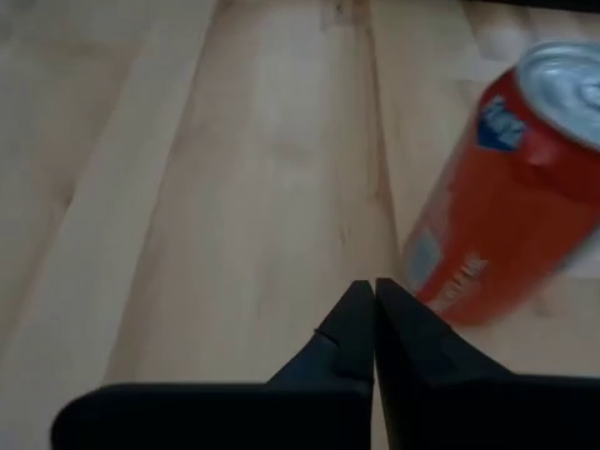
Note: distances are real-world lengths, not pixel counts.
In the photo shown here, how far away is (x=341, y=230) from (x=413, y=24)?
0.24 meters

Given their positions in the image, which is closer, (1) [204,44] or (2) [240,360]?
(2) [240,360]

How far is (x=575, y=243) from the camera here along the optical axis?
13.5 centimetres

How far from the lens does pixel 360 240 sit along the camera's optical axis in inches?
9.04

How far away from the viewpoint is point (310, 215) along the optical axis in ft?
0.78

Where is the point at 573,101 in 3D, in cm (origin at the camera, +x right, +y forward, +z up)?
(8.4, 11.9, 3.8)

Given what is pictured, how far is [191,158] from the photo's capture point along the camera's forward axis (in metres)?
0.26

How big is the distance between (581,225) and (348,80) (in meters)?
0.22

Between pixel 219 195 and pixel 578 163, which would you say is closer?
pixel 578 163

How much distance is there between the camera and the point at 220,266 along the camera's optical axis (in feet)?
0.71

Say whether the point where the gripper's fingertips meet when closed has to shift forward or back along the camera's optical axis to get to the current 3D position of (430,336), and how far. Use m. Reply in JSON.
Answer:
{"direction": "back", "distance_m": 0.039}

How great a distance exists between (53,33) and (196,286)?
10.14 inches

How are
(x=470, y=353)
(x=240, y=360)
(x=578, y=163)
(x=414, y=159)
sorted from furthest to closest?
(x=414, y=159)
(x=240, y=360)
(x=578, y=163)
(x=470, y=353)

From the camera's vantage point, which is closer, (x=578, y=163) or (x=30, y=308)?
(x=578, y=163)

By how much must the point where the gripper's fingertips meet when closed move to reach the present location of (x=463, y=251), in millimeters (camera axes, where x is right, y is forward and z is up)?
(50, 54, 8)

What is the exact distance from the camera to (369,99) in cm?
30.0

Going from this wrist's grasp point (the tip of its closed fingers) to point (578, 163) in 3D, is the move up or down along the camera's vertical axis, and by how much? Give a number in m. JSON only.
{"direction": "up", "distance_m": 0.038}

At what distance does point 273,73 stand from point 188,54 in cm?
6.9

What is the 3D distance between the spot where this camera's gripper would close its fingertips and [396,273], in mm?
117

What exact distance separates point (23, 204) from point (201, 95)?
0.13 metres

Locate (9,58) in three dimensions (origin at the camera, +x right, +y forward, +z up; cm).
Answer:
(-21.1, 30.4, 12.2)

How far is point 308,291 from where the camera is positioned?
0.691 feet

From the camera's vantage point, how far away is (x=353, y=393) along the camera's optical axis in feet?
0.11

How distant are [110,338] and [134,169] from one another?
105mm

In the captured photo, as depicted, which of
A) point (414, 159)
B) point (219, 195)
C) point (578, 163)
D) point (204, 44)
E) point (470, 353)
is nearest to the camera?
point (470, 353)

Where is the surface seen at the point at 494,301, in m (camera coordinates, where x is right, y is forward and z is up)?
(0.087, 0.175, -0.034)

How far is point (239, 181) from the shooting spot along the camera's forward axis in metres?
0.25
